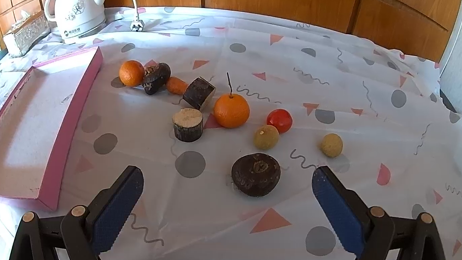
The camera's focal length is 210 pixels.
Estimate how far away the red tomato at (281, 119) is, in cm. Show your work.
Real span ~ 3.0 cm
Endpoints: (270, 112), (291, 127)
Span in pixels = sqrt((291 - 270)**2 + (127 - 112)**2) = 26 px
Depth = focal length * real span / span in pixels = 210 * 3.0 / 26 = 24.2 cm
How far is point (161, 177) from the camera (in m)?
0.183
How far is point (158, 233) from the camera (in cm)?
14.0
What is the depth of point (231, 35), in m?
0.381
